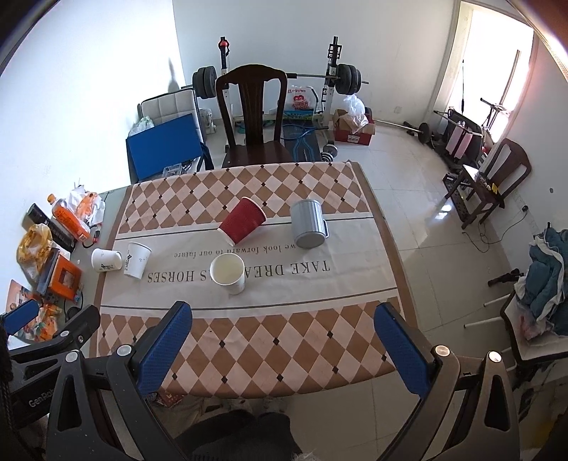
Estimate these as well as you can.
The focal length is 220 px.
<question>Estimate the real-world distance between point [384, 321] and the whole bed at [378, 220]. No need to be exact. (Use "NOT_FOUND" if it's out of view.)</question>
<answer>NOT_FOUND</answer>
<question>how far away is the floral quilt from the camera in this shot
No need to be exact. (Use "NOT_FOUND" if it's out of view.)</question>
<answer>NOT_FOUND</answer>
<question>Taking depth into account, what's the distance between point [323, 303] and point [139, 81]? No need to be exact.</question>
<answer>Around 1.73m.</answer>
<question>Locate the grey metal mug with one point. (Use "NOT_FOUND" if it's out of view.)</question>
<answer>[308, 224]</answer>
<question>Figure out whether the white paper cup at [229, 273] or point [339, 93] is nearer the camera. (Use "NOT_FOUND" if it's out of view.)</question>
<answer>The white paper cup at [229, 273].</answer>
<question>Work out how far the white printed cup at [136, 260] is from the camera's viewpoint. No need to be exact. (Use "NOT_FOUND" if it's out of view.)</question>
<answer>Around 0.50m.</answer>
